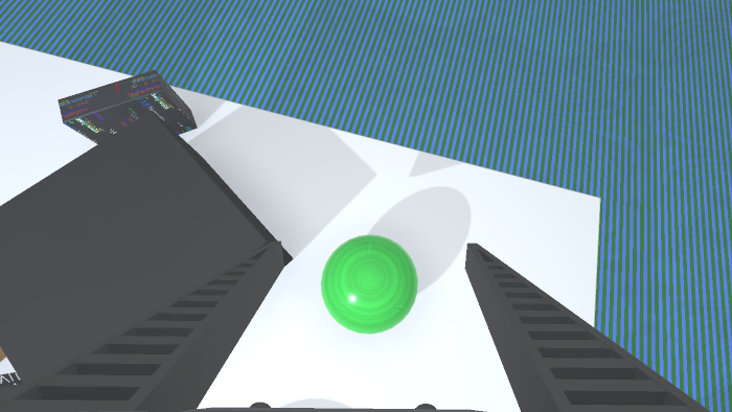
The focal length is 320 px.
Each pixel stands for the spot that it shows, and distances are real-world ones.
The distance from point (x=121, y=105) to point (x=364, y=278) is 22 centimetres.
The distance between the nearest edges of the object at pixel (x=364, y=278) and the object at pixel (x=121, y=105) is 18 centimetres.
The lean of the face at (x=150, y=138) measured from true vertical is 90°.
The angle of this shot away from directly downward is 19°.
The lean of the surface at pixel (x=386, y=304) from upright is 55°.
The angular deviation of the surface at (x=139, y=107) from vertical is 0°.
